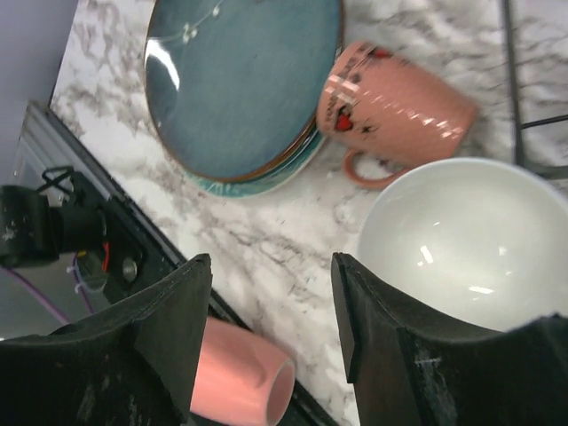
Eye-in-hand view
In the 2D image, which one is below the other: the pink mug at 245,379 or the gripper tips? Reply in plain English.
In the 2D image, the pink mug at 245,379 is below the gripper tips.
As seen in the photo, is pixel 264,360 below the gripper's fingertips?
Yes.
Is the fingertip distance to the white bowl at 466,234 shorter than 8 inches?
Yes
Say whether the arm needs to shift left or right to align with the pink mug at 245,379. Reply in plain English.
Left, that's it.
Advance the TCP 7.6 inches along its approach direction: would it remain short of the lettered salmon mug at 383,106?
No
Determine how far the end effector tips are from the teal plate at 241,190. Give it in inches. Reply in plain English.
That's about 7.0 inches.
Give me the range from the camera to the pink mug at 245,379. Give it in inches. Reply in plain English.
I'd say 10.9 inches.
